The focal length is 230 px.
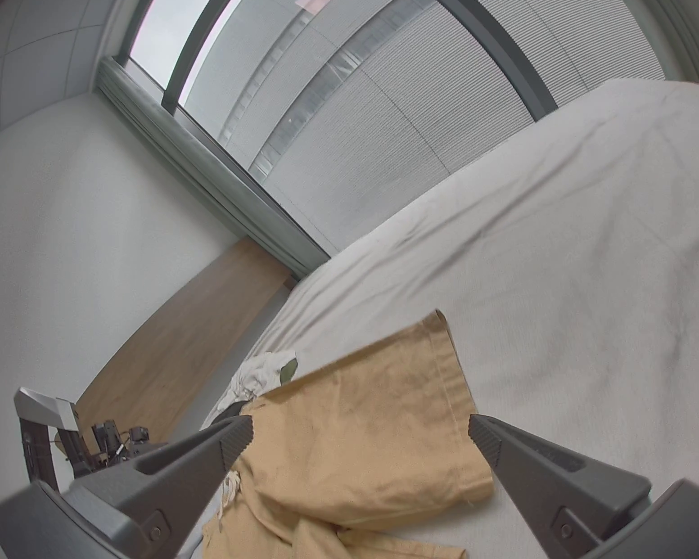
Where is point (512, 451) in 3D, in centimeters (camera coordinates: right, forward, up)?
(5.0, 5.0, -5.1)

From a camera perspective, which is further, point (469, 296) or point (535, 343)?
point (469, 296)

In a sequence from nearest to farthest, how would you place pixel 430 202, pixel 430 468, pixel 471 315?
pixel 430 468
pixel 471 315
pixel 430 202

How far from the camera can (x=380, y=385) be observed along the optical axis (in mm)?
282

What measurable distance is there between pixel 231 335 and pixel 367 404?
3.359 feet

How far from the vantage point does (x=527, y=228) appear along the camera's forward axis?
28.7 cm

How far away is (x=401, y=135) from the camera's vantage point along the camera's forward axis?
98.1 cm

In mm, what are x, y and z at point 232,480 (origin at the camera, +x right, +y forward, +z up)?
(-212, 295, -344)

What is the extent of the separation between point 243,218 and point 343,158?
680 millimetres

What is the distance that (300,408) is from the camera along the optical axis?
379 mm

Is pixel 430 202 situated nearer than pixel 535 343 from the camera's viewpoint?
No

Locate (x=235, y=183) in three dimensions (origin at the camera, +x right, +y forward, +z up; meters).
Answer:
(-0.653, 1.232, 0.558)

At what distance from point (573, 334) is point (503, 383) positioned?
75 millimetres

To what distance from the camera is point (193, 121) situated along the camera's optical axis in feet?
4.044

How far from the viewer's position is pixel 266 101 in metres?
1.059

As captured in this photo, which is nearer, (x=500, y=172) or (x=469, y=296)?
(x=469, y=296)

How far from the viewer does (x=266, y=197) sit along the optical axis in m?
1.371

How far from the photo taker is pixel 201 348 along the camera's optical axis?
95.7 cm

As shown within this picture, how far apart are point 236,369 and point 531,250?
1.230 meters

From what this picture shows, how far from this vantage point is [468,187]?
0.610 m

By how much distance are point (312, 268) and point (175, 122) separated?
4.187ft

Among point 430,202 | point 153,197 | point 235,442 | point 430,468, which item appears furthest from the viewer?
point 153,197

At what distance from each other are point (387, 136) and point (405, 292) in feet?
2.992
